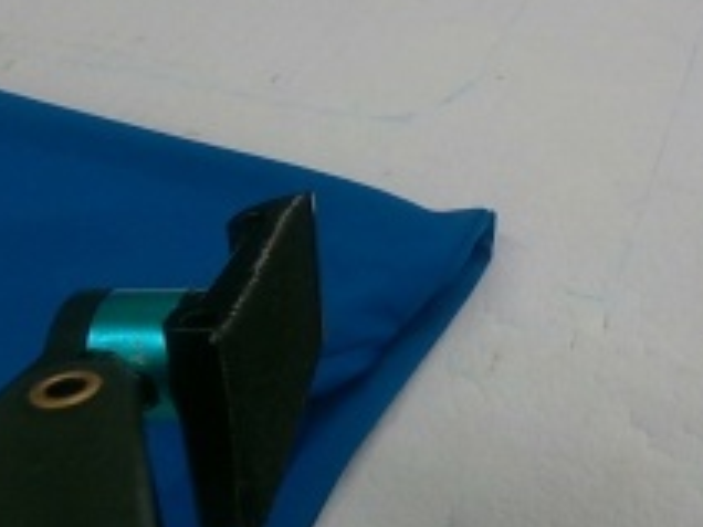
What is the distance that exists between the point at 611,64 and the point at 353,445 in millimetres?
169

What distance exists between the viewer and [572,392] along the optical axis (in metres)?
0.169

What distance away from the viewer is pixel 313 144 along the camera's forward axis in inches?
9.85

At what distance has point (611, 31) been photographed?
263 millimetres

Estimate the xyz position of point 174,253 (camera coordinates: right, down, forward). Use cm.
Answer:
(-5.0, -0.3, 21.8)

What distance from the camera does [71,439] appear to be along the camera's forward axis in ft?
0.215

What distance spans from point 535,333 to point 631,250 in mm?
39

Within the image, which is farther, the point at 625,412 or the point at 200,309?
the point at 625,412

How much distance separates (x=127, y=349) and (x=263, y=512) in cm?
2.3

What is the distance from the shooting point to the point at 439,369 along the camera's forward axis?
0.181 meters

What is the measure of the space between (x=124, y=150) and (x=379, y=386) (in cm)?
13.6

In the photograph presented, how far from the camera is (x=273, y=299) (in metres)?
0.090

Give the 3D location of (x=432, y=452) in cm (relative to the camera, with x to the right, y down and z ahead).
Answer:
(1.9, 4.4, 16.7)

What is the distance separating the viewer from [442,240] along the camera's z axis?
0.196 meters

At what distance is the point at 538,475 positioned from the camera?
0.157 m

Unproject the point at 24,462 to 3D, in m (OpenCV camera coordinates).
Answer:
(-0.026, 0.016, 0.063)

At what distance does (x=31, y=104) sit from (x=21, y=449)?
10.05 inches

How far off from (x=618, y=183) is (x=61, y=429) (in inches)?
7.20

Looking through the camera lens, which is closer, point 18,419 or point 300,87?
point 18,419

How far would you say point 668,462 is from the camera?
0.500ft

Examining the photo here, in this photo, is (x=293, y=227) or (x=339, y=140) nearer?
(x=293, y=227)

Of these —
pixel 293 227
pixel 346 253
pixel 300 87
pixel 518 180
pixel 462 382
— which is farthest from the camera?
pixel 300 87

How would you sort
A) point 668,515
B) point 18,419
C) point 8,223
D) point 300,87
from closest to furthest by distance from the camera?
1. point 18,419
2. point 668,515
3. point 8,223
4. point 300,87
